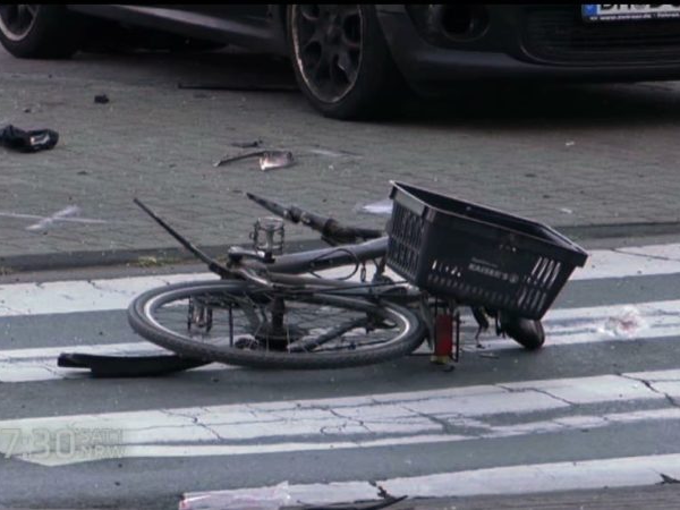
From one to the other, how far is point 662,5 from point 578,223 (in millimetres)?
3639

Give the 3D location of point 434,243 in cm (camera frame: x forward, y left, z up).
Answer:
(1276, -30, 4)

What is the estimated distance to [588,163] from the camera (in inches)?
793

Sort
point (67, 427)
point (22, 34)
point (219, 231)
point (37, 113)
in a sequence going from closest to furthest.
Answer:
point (67, 427), point (219, 231), point (37, 113), point (22, 34)

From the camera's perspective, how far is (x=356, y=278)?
14297 mm

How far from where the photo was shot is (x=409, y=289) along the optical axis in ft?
43.6

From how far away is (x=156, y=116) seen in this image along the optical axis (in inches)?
895

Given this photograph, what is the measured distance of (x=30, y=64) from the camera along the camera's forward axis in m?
27.1

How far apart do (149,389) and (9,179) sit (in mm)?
6366

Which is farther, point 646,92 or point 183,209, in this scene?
point 646,92

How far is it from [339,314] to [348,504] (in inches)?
109

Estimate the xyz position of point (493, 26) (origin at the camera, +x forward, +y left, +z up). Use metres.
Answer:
(20.65, -0.79, 1.17)

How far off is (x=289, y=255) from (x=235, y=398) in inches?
47.2

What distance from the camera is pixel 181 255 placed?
16.5 metres

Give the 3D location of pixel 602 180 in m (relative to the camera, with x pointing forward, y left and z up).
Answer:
(19.34, -1.26, 0.36)

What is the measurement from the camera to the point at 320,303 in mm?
13328

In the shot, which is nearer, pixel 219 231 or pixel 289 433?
pixel 289 433

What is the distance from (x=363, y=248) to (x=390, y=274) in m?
0.19

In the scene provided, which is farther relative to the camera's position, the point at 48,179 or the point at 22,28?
the point at 22,28

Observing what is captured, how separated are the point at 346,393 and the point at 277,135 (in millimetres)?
8723

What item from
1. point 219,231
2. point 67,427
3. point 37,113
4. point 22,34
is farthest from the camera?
point 22,34

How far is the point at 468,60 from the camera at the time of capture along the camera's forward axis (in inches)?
815

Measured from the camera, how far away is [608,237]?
57.0 feet
